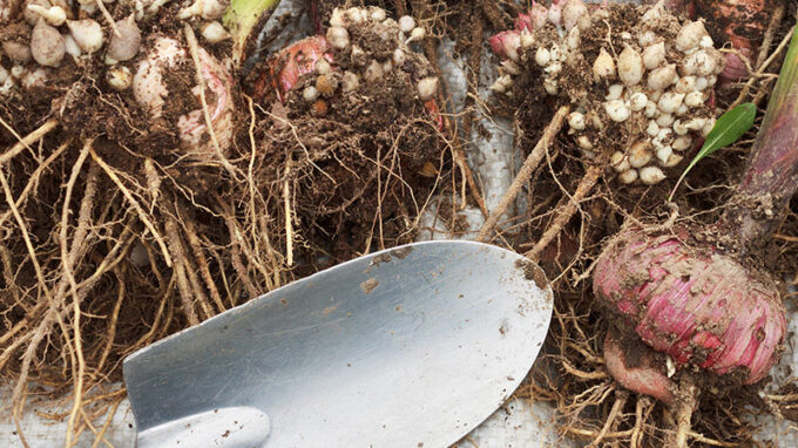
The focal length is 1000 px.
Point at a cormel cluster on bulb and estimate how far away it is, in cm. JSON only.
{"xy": [358, 58], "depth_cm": 33.1}
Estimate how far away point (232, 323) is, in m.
0.327
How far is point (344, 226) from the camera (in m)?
0.363
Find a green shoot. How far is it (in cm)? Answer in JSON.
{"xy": [723, 135], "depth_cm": 33.3}
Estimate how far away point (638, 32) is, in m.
0.333
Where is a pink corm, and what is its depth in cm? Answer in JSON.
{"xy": [692, 305], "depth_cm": 31.5}
